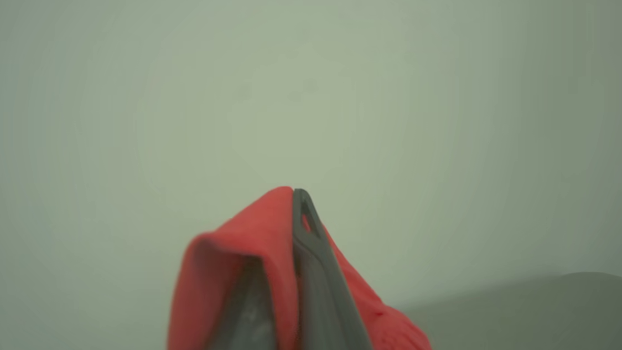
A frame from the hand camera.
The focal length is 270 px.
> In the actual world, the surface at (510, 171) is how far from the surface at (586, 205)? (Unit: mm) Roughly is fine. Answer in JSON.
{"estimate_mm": 280}
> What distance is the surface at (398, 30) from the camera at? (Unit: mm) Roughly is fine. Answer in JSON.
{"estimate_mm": 407}
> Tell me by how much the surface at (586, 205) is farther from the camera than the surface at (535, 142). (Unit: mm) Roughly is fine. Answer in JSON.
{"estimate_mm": 89}
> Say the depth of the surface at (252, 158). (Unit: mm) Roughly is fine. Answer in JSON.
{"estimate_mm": 398}
